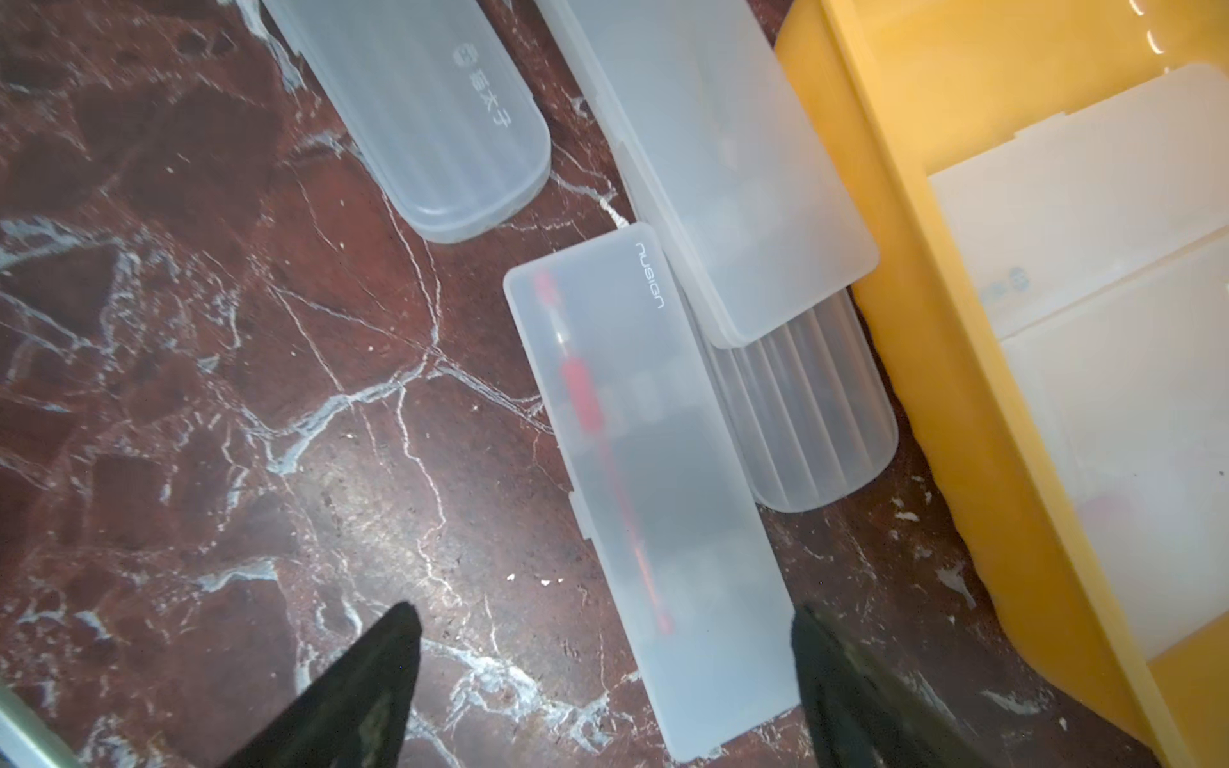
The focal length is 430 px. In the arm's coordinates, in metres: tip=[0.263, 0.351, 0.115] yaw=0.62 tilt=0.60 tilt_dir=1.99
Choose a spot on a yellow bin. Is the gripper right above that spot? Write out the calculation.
Yellow bin: pixel (919, 81)
Going straight down, the gripper lands at: (575, 527)
Offset right in the image ≈ 0.174 m
Offset up in the image ≈ 0.209 m
Image right, in the arm's axes = (cos(yaw), sin(yaw)) = (cos(0.62), sin(0.62)) = (0.814, 0.581)
Image up, in the arm's axes = (-sin(yaw), cos(yaw)) = (-0.581, 0.814)
Move = offset right * image right + offset up * image up = 0.174 * (0.814, 0.581) + 0.209 * (-0.581, 0.814) = (0.020, 0.271) m
New position = tip + move = (0.263, 0.351) + (0.020, 0.271) = (0.283, 0.622) m
Length of the move = sqrt(0.020^2 + 0.271^2) = 0.272 m
Lined up (within 0.02 m)? 0.272 >= 0.02, so no
